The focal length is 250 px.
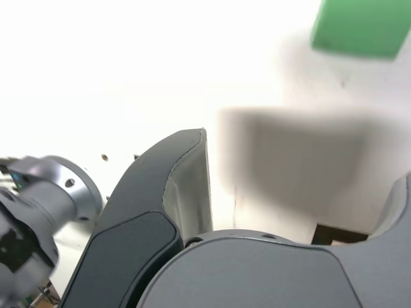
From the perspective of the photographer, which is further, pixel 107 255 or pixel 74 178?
pixel 74 178

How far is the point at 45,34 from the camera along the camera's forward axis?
228 mm

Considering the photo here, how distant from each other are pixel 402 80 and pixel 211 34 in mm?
130

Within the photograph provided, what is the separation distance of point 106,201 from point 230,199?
0.169m

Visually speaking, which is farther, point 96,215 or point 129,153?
point 96,215

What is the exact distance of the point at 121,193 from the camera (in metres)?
0.081

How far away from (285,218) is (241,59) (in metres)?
0.155

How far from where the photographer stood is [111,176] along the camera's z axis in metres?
0.298

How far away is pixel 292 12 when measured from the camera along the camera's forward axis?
158mm

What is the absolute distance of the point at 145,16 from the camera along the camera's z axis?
0.190 m

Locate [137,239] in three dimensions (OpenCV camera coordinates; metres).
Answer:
(-0.018, 0.023, 0.067)

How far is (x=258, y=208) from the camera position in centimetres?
24.9

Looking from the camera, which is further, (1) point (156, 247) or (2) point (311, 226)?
(2) point (311, 226)

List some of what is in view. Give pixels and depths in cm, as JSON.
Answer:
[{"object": "green cube", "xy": [362, 26], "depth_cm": 12.1}]

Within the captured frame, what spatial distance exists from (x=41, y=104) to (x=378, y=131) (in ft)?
1.058

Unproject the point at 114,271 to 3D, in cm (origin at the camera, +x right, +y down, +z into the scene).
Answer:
(-2.2, 2.8, 6.0)

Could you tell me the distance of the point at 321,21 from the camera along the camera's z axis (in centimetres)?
12.6

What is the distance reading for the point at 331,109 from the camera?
0.180 meters
